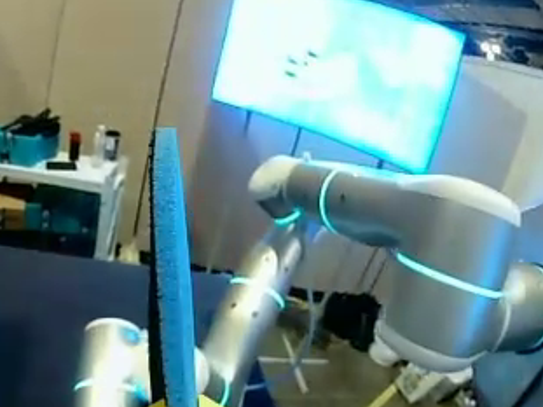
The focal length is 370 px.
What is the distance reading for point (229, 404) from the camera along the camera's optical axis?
1.581ft

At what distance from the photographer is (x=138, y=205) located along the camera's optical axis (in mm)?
2246

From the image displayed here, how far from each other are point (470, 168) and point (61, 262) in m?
2.436

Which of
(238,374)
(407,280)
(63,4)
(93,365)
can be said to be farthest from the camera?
(63,4)

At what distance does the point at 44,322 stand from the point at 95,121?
1679 mm

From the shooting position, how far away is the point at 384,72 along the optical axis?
1.416 meters

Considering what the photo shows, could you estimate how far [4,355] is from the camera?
52.7 cm

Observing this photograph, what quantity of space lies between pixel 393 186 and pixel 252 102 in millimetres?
1406

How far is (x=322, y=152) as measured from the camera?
203.5 centimetres

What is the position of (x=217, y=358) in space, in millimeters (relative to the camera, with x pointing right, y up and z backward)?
(-74, -229, -507)

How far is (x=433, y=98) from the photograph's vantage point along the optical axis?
1354 millimetres

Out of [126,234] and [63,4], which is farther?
[126,234]

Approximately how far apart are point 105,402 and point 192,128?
1.848 m

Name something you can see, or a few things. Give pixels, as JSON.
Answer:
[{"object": "insole", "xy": [171, 283]}]

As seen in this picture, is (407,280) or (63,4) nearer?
(407,280)

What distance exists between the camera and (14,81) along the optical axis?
187.4 cm

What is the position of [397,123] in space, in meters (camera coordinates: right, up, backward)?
(0.529, 0.338, -1.451)

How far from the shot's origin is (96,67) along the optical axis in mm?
1929
